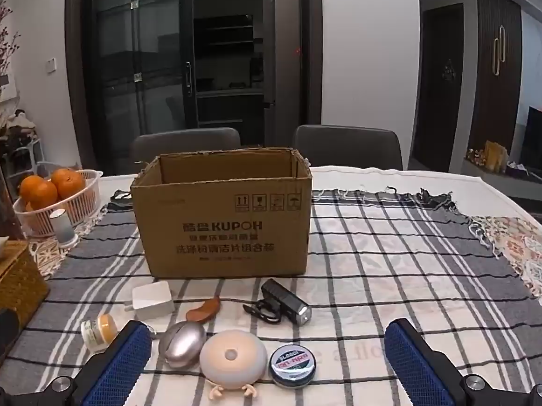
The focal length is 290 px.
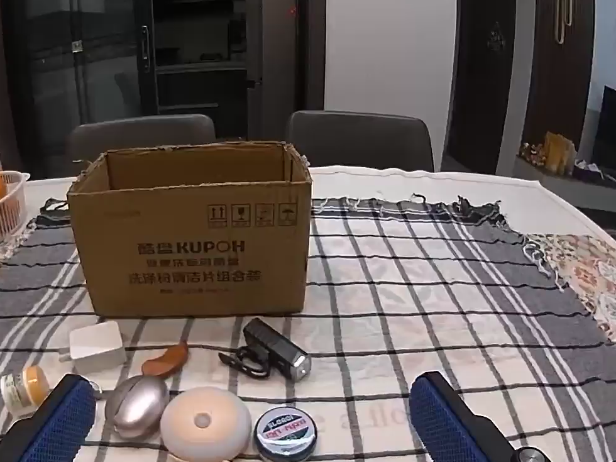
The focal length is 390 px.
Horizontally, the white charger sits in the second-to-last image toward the left.
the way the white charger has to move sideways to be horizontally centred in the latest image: right.
